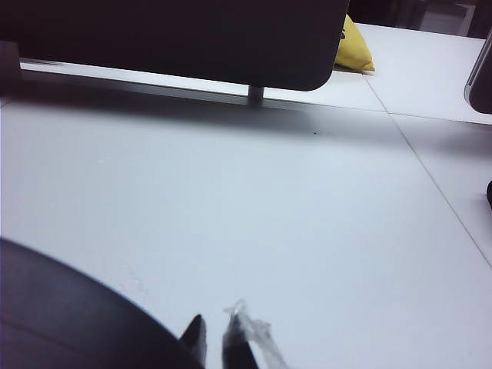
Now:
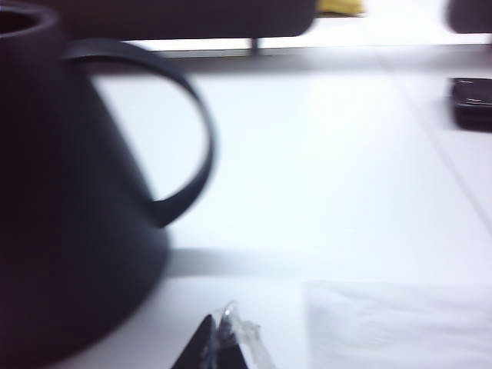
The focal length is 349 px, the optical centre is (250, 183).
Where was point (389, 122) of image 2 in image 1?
[425, 225]
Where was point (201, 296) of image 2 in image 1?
out of view
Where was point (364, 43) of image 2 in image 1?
[375, 107]
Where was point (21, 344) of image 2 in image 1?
out of view
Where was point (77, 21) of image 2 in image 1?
[43, 37]
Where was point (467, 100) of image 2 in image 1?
out of view
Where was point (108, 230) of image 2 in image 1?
out of view
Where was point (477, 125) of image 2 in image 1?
out of view
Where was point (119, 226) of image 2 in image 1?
out of view
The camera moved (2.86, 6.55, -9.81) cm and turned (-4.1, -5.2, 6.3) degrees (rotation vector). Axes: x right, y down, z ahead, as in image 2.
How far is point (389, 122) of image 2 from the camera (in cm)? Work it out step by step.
Same point in image 1: (425, 225)
Lens distortion: small
Without the rotation = (425, 225) rotated by (4.1, 5.2, -6.3) degrees = (468, 179)
Disparity in x = 468 - 389 = 79 px
Pixels from centre = 468 - 250 = 218 px
Depth = (focal length * move right - pixels from centre * move ahead) / disparity = (349 * 2.86 - 218 * (-9.81)) / 79 = (998.14 - (-2138.58)) / 79 = 3136.72 / 79 = 39.7 cm
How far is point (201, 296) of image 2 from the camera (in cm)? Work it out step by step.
Same point in image 1: out of view, so can't triangulate
Estimated depth ~ 23.1 cm
